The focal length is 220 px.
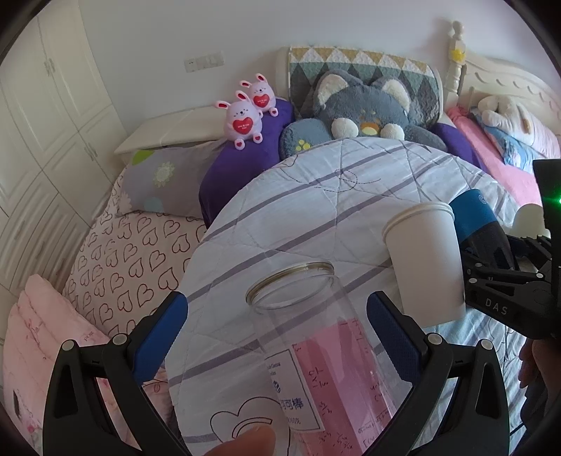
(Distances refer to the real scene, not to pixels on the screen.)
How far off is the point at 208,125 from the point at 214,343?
1052mm

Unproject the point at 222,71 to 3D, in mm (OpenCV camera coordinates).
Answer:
(-292, -872, 920)

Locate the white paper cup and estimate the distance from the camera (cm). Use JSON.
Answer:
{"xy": [426, 260], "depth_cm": 13.0}

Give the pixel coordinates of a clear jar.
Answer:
(298, 337)

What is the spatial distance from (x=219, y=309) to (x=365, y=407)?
14.0 centimetres

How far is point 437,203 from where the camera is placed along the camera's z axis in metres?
0.134

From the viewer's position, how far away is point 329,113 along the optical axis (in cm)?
67.6

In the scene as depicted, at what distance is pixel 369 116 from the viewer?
24.67 inches

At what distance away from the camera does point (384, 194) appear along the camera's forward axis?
0.762 ft

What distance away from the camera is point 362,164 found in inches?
10.47

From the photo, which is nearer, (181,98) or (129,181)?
(129,181)

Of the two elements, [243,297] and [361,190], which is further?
[361,190]

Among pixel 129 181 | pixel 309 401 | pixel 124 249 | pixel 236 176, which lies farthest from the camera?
pixel 129 181

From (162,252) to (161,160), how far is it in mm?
420

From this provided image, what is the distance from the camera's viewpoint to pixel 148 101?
1125 millimetres

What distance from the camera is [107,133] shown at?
118.3cm

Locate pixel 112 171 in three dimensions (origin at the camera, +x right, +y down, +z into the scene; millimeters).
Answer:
(-1323, -482, 1340)

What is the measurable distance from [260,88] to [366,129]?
0.396 metres

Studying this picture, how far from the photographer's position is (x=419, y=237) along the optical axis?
0.449 ft
